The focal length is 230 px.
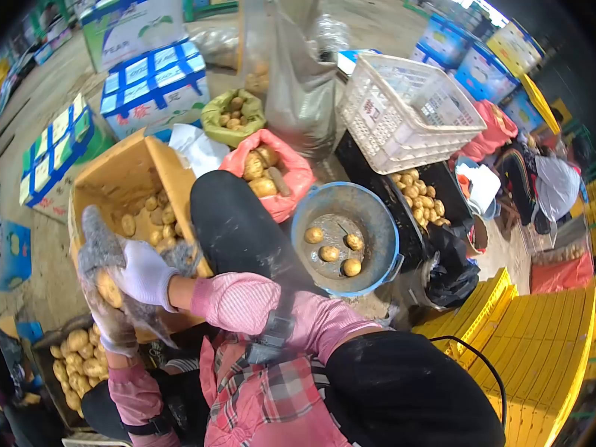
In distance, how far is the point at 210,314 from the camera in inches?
10.05

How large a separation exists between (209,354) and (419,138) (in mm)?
786

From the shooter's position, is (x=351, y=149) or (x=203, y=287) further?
(x=351, y=149)

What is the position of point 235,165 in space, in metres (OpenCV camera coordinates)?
(-0.191, -0.181, 0.676)

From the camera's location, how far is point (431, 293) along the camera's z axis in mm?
624

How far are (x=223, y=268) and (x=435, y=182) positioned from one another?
1.023m

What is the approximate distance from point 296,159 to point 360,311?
0.616 metres

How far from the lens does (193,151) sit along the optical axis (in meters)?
0.830

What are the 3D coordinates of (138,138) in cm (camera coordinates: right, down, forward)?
(-45.1, -25.4, 50.7)

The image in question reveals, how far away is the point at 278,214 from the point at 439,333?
0.680 metres

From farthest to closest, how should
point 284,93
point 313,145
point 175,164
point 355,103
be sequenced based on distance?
point 313,145, point 355,103, point 284,93, point 175,164

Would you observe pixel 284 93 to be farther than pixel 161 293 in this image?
Yes

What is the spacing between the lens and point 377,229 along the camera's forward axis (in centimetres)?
86.5

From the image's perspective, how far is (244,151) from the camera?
2.316ft

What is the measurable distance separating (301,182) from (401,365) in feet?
1.904

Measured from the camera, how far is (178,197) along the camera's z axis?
48.9 cm

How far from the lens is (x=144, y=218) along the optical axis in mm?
786

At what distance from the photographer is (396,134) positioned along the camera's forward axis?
0.600 meters

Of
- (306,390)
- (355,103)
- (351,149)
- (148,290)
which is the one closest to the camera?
(306,390)

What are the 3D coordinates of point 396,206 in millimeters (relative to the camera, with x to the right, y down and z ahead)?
(368, -67, 796)

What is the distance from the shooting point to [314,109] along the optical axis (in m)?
0.678

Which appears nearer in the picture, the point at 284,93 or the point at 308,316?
the point at 308,316

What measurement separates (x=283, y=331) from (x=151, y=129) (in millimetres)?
946
